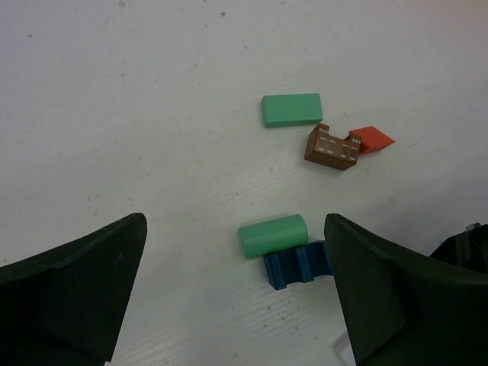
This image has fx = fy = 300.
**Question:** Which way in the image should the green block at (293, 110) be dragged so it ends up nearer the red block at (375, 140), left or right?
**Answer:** right

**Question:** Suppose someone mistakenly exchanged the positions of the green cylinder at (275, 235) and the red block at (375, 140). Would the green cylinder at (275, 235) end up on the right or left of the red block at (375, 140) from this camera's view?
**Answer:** right

